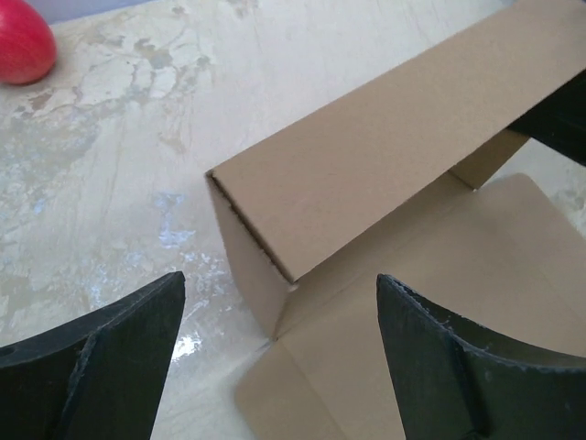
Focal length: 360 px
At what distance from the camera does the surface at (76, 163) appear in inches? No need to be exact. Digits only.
13
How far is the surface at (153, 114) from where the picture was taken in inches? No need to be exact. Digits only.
14
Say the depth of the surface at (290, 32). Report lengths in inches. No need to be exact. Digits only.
17
